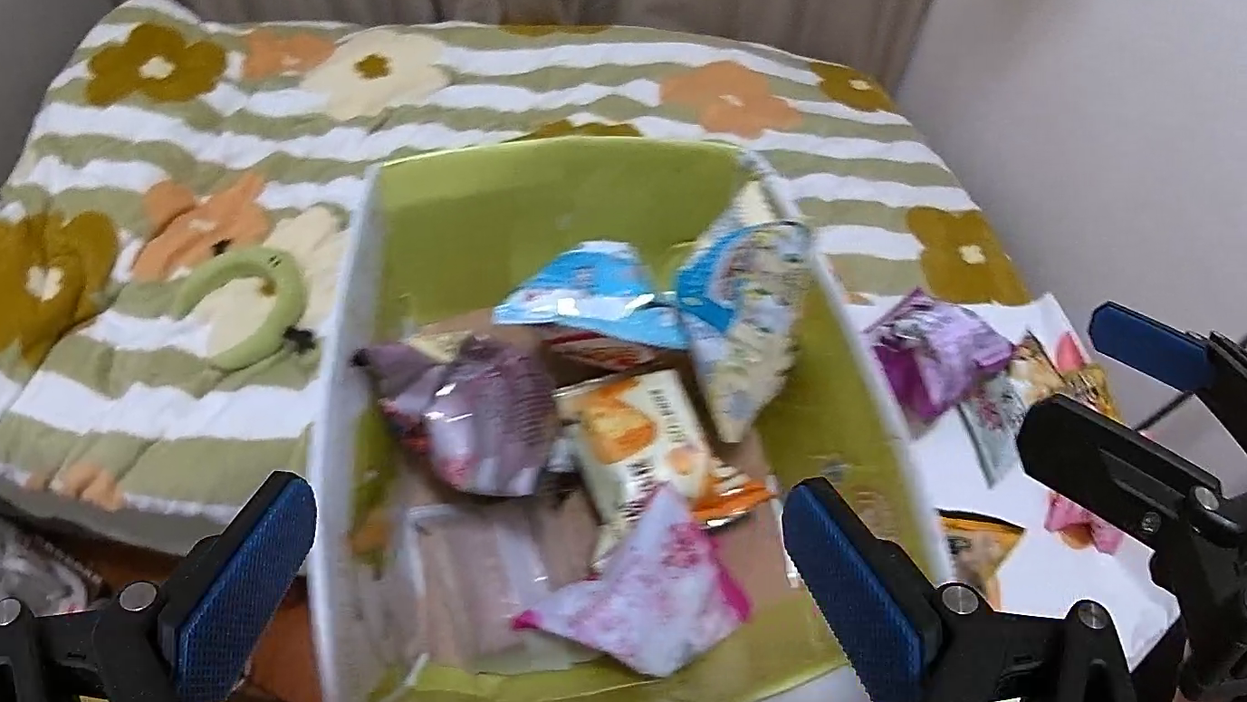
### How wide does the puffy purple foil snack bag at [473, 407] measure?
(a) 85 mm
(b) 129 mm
(a)

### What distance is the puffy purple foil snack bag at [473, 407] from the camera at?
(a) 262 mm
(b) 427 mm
(a)

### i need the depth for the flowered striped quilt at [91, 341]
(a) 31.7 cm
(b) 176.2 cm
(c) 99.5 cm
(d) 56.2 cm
(d)

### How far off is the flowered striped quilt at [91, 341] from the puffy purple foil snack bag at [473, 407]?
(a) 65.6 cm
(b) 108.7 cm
(a)

